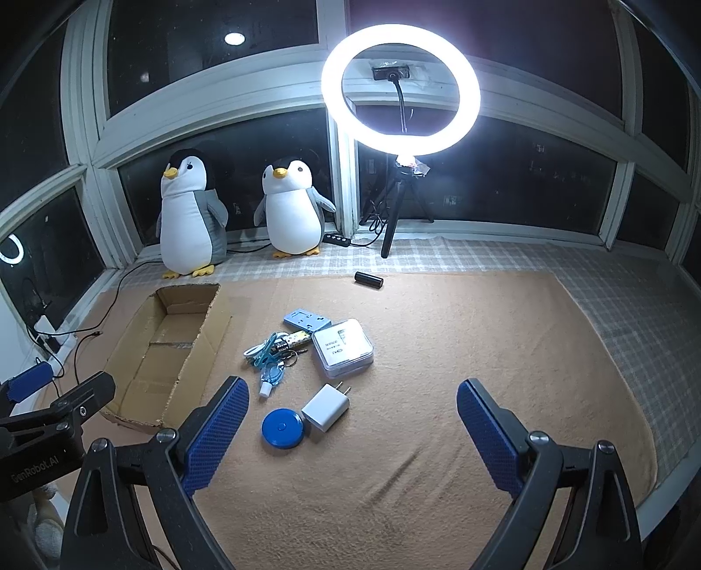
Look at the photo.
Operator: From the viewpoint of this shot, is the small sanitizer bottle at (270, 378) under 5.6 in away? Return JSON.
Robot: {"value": false}
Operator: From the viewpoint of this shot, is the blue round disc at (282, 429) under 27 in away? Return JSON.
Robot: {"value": true}
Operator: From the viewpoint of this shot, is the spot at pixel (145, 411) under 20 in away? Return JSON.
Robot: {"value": true}
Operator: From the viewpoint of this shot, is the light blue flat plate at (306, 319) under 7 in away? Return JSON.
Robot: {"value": false}
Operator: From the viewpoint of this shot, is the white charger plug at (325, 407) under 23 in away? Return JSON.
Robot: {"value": true}
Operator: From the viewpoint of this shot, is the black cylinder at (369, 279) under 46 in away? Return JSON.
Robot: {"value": true}
